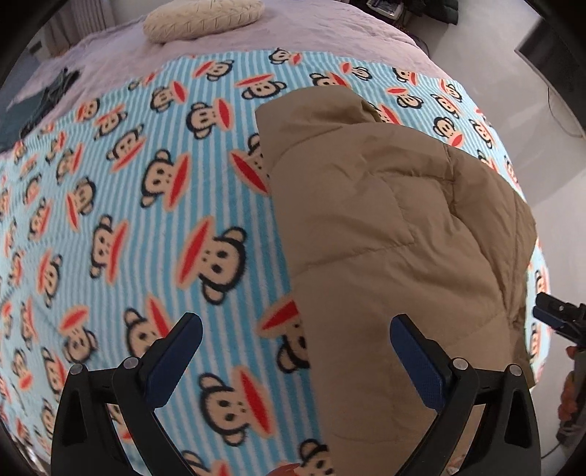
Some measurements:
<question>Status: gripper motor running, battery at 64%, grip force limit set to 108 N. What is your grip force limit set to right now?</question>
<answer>108 N</answer>
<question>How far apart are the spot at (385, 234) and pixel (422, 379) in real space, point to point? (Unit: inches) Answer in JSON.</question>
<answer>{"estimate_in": 3.6}</answer>
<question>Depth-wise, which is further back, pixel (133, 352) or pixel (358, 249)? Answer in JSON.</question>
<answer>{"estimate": "pixel (133, 352)"}</answer>
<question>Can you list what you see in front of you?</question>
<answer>I see a brownish piece of fabric, a blue-striped cloth with a cartoon monkey print, a pale purple cover, a small beige cushion-like object, some dark items at the edges, and part of a person's hand.</answer>
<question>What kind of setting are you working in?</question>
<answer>On what looks like a bed</answer>
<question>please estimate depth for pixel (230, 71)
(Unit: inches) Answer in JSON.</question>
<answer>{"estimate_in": 11.9}</answer>
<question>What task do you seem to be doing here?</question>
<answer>Probably handling or folding fabric</answer>
